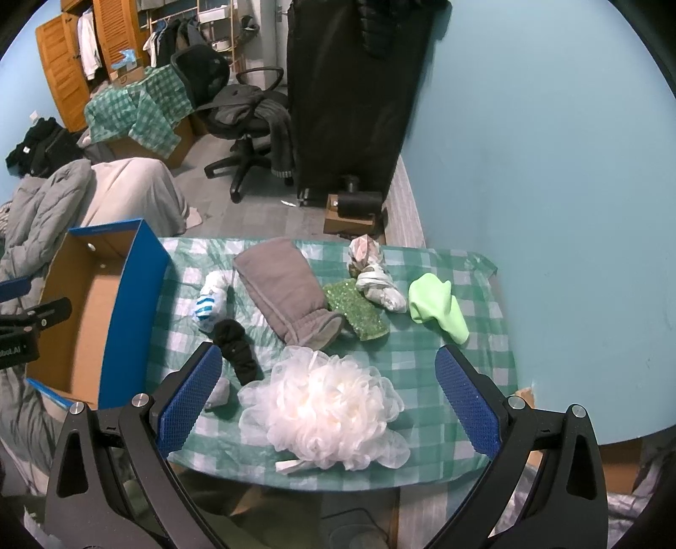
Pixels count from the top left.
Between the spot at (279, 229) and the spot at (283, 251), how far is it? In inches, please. 38.4 in
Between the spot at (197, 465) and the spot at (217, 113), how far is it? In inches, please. 53.5 in
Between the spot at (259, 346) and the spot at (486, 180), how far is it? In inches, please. 21.1 in
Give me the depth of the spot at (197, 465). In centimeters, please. 25.8 cm
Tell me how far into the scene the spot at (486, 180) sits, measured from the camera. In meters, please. 0.447 m
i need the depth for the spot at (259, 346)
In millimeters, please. 355 mm
